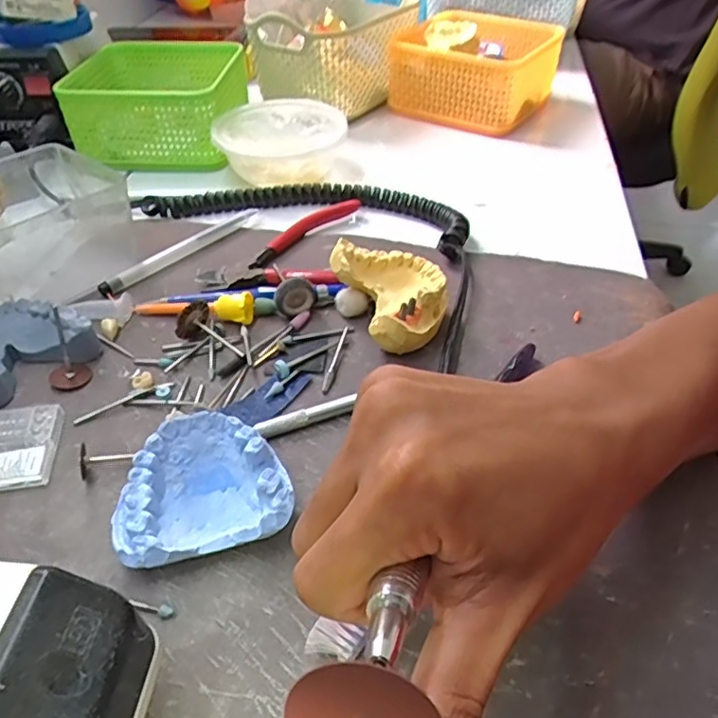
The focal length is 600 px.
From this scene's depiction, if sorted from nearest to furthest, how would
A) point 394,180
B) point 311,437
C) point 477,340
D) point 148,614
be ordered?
1. point 148,614
2. point 311,437
3. point 477,340
4. point 394,180

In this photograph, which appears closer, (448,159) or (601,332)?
(601,332)

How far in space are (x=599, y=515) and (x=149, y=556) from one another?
161 millimetres

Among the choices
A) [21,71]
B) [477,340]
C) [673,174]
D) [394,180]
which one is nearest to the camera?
[477,340]

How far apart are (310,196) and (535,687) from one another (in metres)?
0.35

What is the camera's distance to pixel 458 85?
53.8cm

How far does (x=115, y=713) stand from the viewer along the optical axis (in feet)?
0.55

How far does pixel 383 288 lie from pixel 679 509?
184 mm

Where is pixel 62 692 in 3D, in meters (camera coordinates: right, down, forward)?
(-0.077, 0.087, 0.157)

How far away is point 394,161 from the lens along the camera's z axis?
2.161 feet

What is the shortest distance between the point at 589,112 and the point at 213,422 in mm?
560

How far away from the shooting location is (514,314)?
363 mm

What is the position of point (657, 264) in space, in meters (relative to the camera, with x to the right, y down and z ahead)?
(0.857, -0.270, 1.729)

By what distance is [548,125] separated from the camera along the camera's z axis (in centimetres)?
60.9

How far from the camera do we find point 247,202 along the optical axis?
1.477ft

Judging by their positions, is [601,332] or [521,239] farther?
[521,239]

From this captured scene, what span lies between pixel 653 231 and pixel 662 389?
6.840 feet

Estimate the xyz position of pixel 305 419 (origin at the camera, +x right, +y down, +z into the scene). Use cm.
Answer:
(-2.6, 2.9, 29.3)

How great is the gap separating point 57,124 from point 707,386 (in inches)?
19.85

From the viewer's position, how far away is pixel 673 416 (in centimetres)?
21.8

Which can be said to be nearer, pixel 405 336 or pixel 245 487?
pixel 245 487

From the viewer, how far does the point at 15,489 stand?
270 mm

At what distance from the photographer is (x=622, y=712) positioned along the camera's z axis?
20.3 centimetres
